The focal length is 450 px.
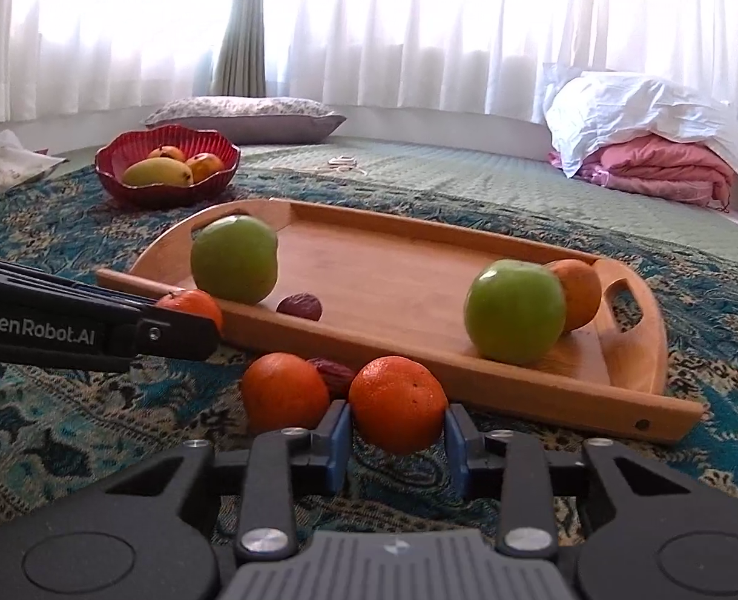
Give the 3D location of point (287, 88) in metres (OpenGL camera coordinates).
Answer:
(-0.370, 0.925, -1.814)

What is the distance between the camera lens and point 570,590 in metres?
0.05

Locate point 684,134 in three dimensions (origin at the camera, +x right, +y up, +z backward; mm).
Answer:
(979, 527, -1094)

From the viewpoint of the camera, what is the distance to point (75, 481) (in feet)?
0.47

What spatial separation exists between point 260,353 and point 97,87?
4.707 feet

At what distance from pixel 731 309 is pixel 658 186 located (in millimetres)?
992

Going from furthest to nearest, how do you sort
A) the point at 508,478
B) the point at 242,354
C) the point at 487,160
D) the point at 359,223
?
the point at 487,160
the point at 359,223
the point at 242,354
the point at 508,478

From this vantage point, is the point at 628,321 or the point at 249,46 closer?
the point at 628,321

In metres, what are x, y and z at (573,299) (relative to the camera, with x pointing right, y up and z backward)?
(0.127, 0.001, -0.261)

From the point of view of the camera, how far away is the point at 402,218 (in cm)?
45.4

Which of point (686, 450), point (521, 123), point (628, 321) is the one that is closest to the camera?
point (686, 450)

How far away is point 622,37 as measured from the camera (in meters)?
1.32

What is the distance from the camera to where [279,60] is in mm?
1769

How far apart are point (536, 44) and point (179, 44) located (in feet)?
4.53

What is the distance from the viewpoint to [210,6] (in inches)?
61.56

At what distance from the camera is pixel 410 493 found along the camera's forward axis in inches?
6.43

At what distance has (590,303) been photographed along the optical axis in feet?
0.86

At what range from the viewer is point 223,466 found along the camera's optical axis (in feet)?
0.29

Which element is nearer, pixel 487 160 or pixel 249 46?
pixel 487 160

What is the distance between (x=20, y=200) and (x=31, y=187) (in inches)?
3.57

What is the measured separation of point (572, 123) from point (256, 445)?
1493mm

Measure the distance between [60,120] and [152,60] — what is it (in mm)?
444

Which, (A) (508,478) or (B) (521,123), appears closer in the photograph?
(A) (508,478)
